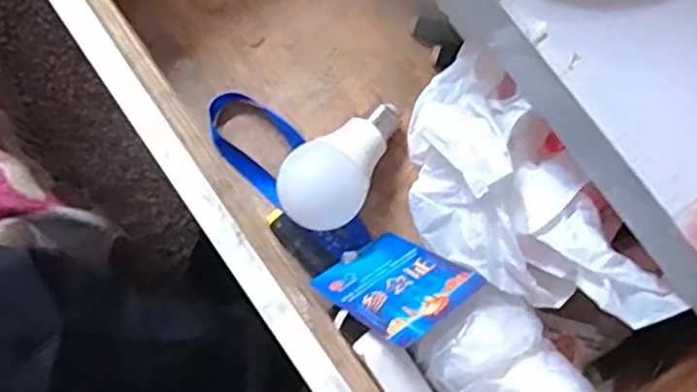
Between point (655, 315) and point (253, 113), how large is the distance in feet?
0.949

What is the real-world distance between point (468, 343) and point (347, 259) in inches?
4.15

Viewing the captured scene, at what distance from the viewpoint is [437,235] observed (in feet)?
1.412

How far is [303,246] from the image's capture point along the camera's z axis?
45.0 centimetres

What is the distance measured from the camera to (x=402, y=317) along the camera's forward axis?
38.1 cm

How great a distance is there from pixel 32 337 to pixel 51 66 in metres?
0.527

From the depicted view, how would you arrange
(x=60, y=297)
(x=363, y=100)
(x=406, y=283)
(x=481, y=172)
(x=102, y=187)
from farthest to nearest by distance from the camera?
(x=102, y=187), (x=363, y=100), (x=406, y=283), (x=481, y=172), (x=60, y=297)

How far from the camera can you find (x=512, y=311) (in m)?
0.391

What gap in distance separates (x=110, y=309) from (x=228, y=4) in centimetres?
23.8

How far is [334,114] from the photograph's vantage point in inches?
18.95

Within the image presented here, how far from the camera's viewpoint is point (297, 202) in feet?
1.433

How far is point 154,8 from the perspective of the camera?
1.602 feet

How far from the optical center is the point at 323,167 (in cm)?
43.5

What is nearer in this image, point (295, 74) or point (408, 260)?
point (408, 260)

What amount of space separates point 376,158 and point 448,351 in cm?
13.7

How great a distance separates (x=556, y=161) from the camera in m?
0.384

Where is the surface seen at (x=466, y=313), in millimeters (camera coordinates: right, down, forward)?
(68, 68, 388)

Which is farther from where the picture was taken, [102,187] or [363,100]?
[102,187]

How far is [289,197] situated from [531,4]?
192 mm

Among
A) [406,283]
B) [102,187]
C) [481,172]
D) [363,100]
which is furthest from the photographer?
[102,187]

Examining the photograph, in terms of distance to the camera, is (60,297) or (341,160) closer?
(60,297)

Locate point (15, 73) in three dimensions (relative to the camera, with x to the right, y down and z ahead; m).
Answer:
(-0.364, -0.134, 0.738)

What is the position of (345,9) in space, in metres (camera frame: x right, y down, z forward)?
(-0.002, -0.137, 0.496)
